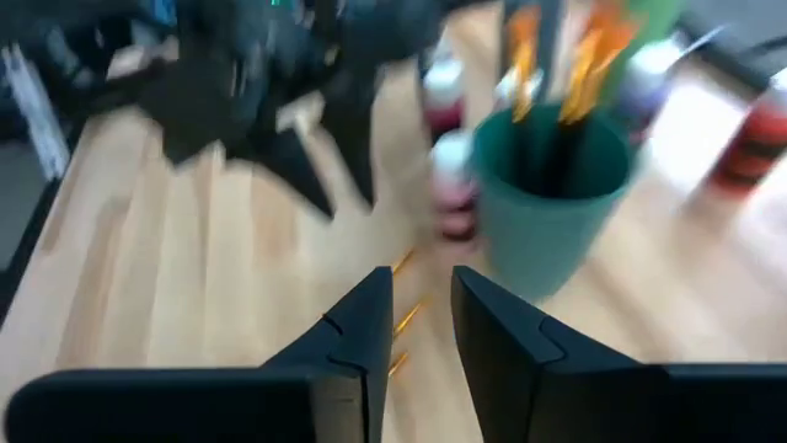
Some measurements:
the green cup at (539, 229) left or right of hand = Right.
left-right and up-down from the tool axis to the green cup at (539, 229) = Right 6.5 cm, down 2.2 cm.
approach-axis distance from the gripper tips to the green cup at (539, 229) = 9.5 cm.
